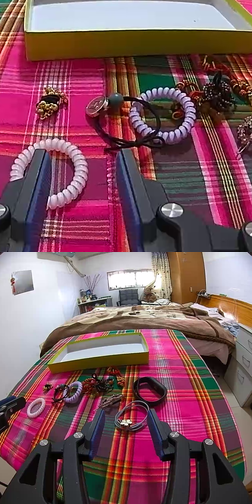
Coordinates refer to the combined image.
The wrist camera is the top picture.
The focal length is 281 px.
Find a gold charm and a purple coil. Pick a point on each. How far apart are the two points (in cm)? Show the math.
Gold charm: pixel (50, 105), depth ~ 22.2 cm
Purple coil: pixel (162, 116), depth ~ 22.9 cm
Offset in the image plane ~ 9.3 cm
Depth offset = 22.9 - 22.2 = 0.7 cm
Total distance = sqrt(offset in the image plane**2 + depth offset**2) = sqrt(9.3**2 + 0.7**2) = 9.3 cm
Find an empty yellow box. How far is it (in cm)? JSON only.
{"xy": [144, 41], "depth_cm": 27.4}
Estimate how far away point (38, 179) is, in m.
0.097
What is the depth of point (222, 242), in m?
0.065
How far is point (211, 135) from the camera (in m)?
0.214
